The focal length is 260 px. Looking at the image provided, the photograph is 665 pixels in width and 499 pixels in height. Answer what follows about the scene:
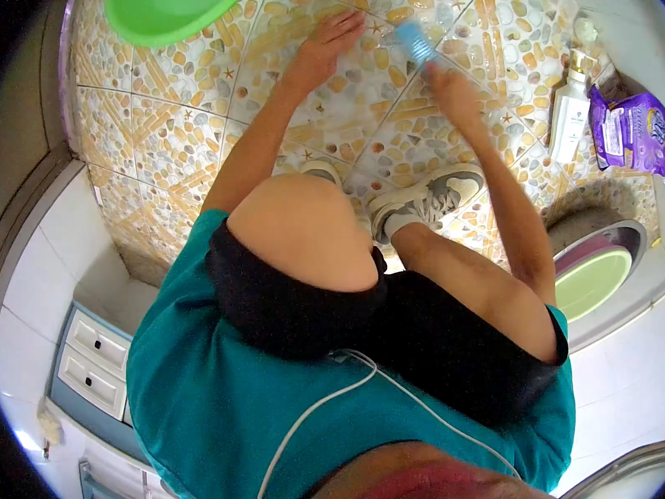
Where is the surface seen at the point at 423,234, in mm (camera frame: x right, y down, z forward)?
(143, -24, 382)

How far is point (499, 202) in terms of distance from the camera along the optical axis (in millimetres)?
300

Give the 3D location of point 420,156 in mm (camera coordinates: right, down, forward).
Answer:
(180, -194, 480)

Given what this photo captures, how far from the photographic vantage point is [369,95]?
1.296ft

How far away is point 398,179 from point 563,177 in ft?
1.418

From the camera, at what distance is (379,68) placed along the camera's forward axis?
1.137 feet

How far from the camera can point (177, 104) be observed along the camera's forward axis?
0.414m

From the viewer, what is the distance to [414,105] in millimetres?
390

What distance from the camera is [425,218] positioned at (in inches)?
18.52

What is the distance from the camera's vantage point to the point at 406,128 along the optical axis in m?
0.435

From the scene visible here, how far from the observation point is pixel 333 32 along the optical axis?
0.983 feet

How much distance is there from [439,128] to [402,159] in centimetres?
10.5

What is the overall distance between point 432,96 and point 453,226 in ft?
1.169

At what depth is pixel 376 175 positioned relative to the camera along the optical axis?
0.542 m

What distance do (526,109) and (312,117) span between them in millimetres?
426

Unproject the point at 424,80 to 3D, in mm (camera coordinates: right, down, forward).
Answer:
(152, -292, 346)
